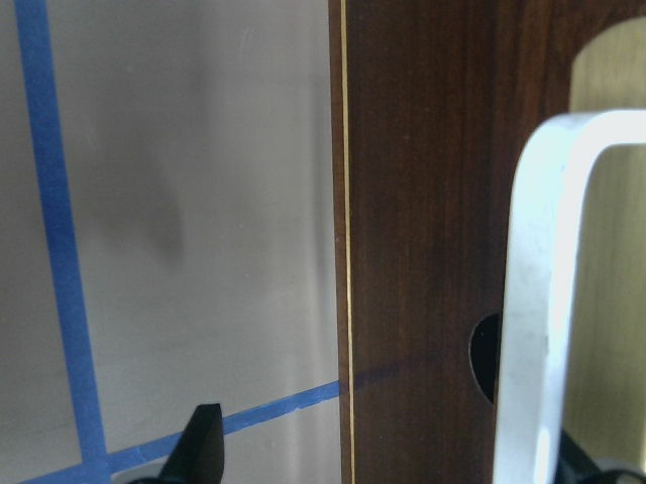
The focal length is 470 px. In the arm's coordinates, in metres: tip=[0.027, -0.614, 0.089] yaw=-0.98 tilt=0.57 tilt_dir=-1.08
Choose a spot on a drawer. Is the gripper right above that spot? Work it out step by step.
Drawer: pixel (424, 202)
Going straight down, the gripper lands at: (252, 332)
Offset right in the image ≈ 0.048 m
Offset up in the image ≈ 0.068 m
Image right, in the arm's axes = (cos(yaw), sin(yaw)) = (cos(-0.98), sin(-0.98)) = (0.557, -0.830)
Image up, in the arm's axes = (-sin(yaw), cos(yaw)) = (0.830, 0.557)
Move = offset right × image right + offset up × image up = 0.048 × (0.557, -0.830) + 0.068 × (0.830, 0.557) = (0.083, -0.002) m
Goal = tip + move = (0.027, -0.614) + (0.083, -0.002) = (0.110, -0.616) m
Length of the move = √(0.083² + (-0.002)²) = 0.083 m
Lined up (within 0.02 m)? 0.083 ≥ 0.02, so no
